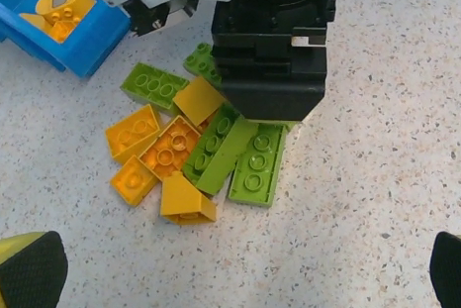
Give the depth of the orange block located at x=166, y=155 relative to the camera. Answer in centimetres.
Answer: 30.8 centimetres
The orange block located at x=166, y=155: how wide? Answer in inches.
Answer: 1.1 inches
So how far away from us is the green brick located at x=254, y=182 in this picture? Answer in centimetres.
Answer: 28.8 centimetres
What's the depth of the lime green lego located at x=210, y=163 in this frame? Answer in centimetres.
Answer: 27.9 centimetres
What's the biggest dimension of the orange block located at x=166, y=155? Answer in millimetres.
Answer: 47 millimetres
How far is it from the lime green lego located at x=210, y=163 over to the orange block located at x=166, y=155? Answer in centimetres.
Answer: 4.8 centimetres
